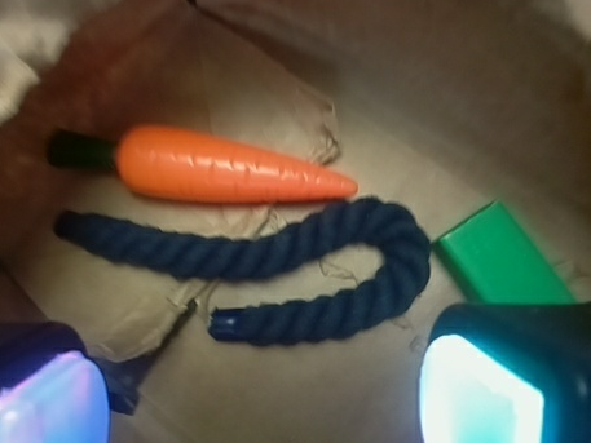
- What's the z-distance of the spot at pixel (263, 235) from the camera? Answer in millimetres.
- About 180 mm.
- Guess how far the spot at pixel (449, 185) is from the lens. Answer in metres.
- It's 0.185 m away.
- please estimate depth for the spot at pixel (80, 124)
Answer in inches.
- Somewhere near 7.3 in.
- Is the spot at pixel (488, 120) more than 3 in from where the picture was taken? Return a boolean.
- True
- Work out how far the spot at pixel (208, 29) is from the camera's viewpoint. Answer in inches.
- About 7.5 in.
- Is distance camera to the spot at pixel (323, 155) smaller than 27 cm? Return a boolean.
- True
